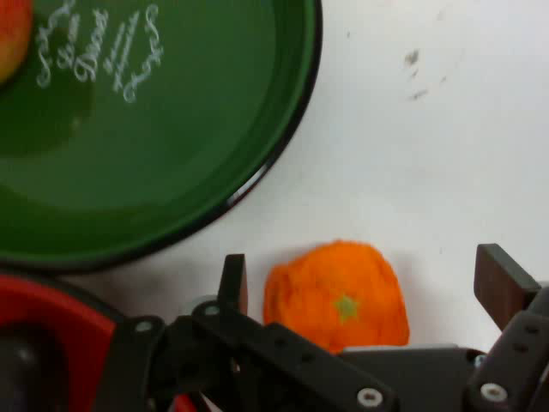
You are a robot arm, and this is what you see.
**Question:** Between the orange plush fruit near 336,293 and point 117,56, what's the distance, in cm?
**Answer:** I get 16.3 cm.

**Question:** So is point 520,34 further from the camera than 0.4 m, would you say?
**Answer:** No.

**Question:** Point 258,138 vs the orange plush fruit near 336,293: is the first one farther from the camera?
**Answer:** Yes.

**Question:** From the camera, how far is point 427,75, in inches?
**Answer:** Its depth is about 10.2 in.

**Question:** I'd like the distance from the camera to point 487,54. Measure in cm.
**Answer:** Depth: 26.2 cm.

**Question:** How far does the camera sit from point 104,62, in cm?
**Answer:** The depth is 25.6 cm.

